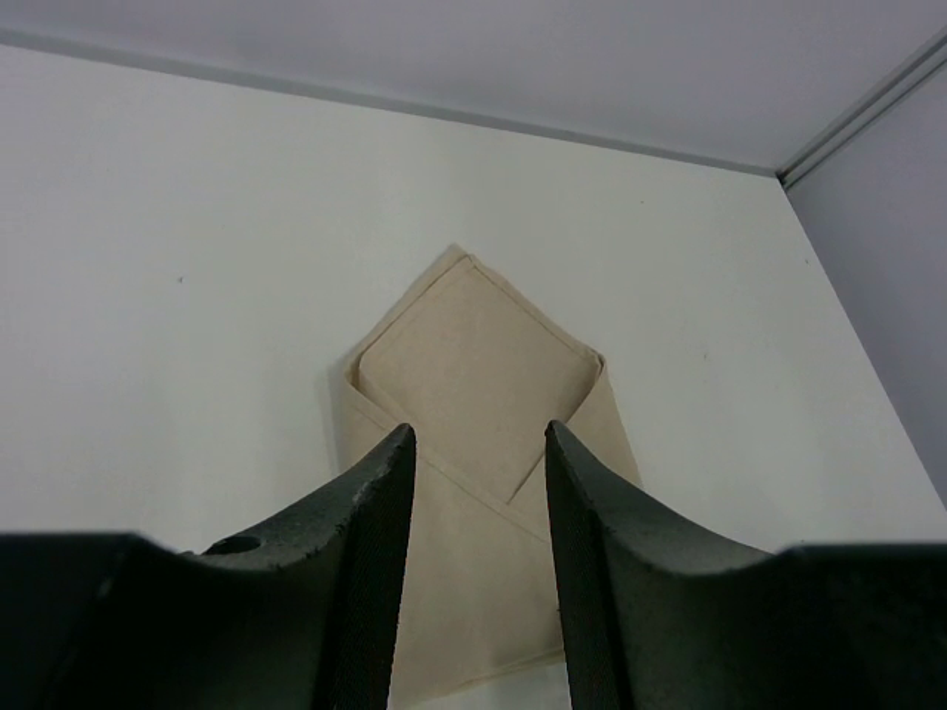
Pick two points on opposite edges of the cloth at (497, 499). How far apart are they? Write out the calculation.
True span ≈ 33.4 cm
Opposite edges: (448, 251), (530, 665)
Span in the image = √((530 - 448)² + (665 - 251)²) = 422 px
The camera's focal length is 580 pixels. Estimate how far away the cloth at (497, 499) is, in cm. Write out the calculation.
Distance = focal length · true span / span in the image = 580 · 33.4 / 422 = 45.9 cm
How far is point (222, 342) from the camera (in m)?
0.40
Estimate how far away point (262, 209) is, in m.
0.46
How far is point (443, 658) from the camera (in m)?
0.37
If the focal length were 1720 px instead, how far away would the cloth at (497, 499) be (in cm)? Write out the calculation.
Distance = focal length · true span / span in the image = 1720 · 33.4 / 422 = 136.1 cm
